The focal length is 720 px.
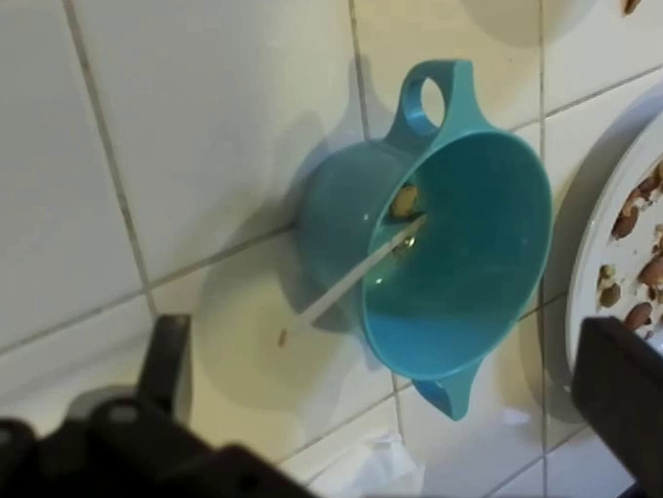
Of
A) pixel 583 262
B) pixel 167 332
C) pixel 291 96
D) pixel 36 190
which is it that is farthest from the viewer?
pixel 583 262

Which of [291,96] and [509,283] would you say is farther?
[509,283]

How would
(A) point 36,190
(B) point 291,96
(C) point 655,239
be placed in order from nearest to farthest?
1. (A) point 36,190
2. (B) point 291,96
3. (C) point 655,239

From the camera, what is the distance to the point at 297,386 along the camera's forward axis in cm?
32.6

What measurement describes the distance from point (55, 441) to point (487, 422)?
0.348 meters

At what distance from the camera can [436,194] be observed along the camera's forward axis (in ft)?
1.049

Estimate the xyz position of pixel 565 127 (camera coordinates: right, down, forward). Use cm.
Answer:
(12.0, -6.3, 39.1)

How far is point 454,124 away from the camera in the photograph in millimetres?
250

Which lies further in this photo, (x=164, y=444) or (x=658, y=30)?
(x=658, y=30)

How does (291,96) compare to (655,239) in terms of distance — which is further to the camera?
(655,239)

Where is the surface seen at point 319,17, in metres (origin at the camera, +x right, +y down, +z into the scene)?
(-0.005, -0.089, 0.278)

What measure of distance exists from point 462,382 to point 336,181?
0.096 meters

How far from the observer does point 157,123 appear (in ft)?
0.817

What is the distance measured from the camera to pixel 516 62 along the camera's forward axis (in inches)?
13.90

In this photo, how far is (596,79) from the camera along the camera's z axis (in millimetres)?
395

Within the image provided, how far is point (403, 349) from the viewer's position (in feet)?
0.941

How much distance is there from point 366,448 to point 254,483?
11.26 inches

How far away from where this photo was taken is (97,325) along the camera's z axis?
0.257 meters

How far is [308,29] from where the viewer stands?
277mm

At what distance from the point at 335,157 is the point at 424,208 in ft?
0.176

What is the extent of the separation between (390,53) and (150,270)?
0.134m

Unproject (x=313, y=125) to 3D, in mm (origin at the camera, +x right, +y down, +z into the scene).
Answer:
(-8, -50, 291)

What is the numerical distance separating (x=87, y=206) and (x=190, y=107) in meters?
0.051
